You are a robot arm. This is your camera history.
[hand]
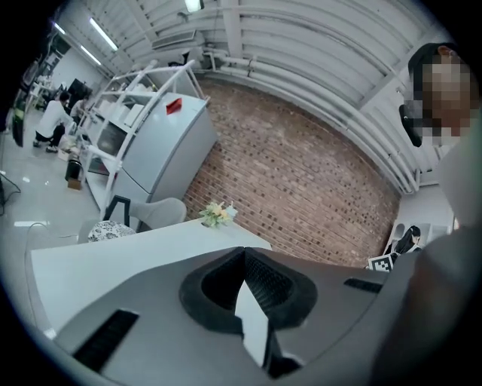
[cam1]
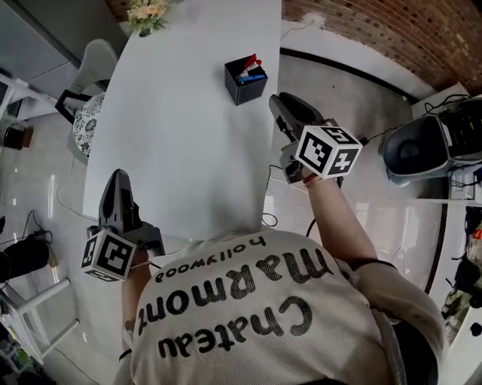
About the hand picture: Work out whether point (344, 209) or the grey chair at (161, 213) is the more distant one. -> point (344, 209)
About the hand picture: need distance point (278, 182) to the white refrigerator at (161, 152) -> 1.18 m
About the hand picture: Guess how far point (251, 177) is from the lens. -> 1.31 m
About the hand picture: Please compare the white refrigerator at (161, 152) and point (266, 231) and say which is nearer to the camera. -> the white refrigerator at (161, 152)
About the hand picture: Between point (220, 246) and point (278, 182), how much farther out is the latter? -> 0.74 m
